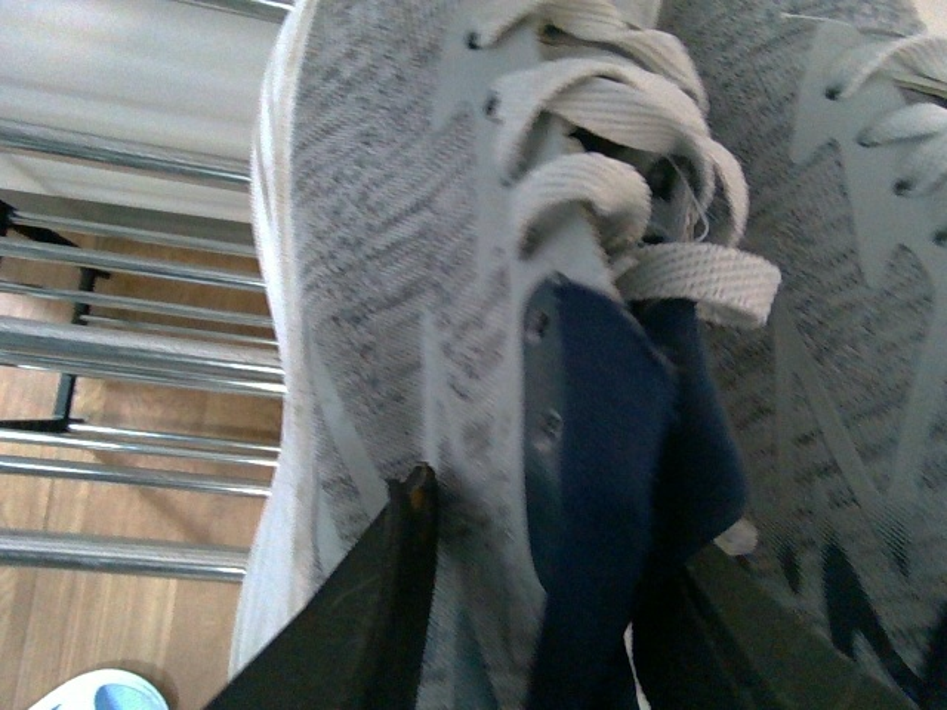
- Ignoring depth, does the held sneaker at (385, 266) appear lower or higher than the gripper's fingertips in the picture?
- higher
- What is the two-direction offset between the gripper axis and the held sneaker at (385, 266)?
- left 25mm, then up 31mm
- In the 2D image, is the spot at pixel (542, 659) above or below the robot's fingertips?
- below
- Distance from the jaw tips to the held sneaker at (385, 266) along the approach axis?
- 25mm
